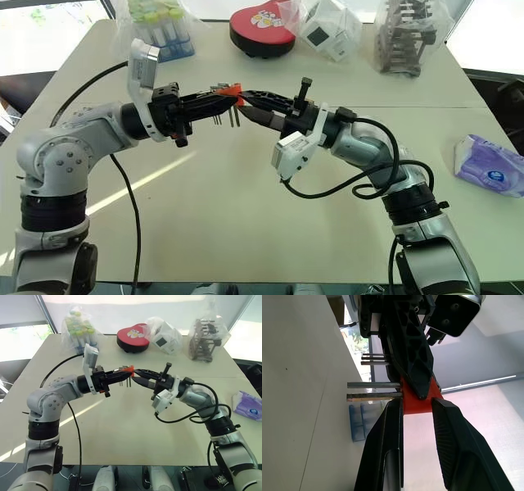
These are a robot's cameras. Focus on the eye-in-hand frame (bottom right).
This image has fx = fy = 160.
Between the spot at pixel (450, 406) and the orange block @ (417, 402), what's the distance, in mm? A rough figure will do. 25 mm or so.
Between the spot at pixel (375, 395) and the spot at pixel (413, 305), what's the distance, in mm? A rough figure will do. 71 mm or so.
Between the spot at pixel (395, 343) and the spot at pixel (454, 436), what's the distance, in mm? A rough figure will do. 71 mm or so.
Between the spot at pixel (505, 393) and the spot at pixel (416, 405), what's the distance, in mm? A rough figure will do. 933 mm or so.
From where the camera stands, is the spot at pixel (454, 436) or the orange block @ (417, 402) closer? The spot at pixel (454, 436) sits closer.
